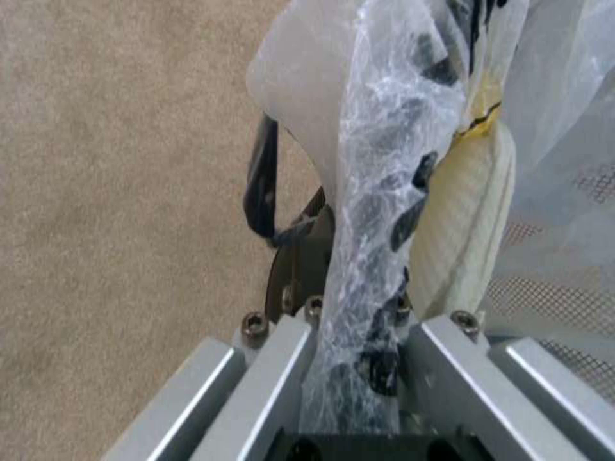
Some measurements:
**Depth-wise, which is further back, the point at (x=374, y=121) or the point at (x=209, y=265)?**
the point at (x=209, y=265)

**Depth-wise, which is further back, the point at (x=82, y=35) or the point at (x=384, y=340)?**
the point at (x=82, y=35)

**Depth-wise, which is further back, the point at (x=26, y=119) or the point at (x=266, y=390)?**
the point at (x=26, y=119)

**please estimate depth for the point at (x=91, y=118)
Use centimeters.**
44.0 cm

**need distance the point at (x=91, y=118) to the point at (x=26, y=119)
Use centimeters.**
7.6 cm

